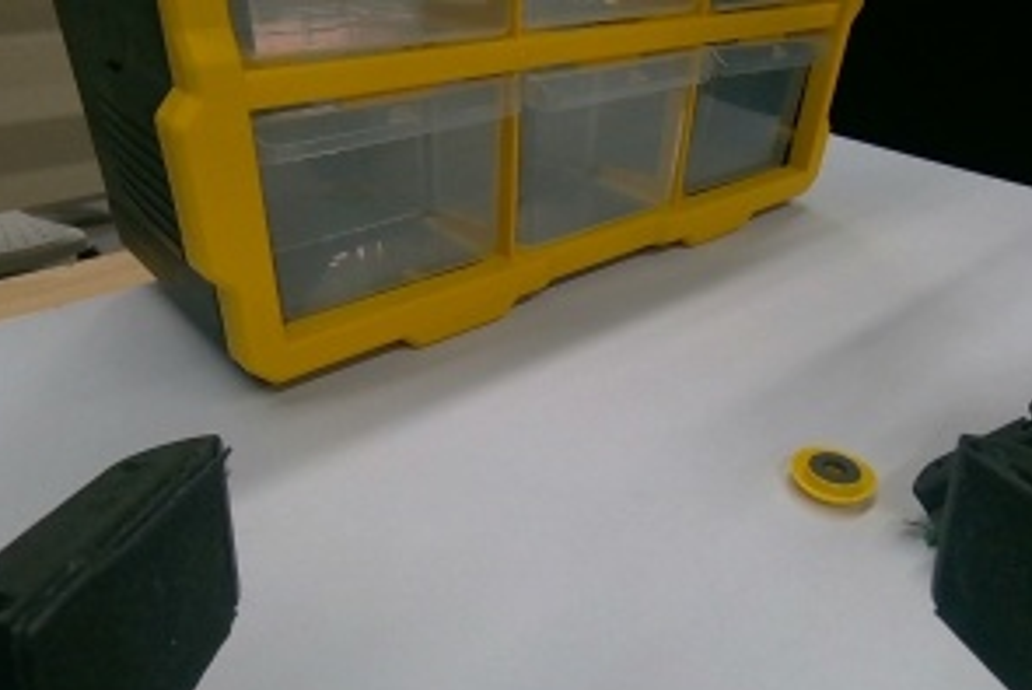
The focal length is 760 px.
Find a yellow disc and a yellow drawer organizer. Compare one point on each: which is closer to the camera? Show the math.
Yellow disc: pixel (830, 474), depth ≈ 26.6 cm
Yellow drawer organizer: pixel (383, 159), depth ≈ 29.7 cm
Compare the depths: 26.6 < 29.7
Answer: yellow disc
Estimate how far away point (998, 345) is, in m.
0.355
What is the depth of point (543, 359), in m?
0.336
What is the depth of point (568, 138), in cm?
35.6
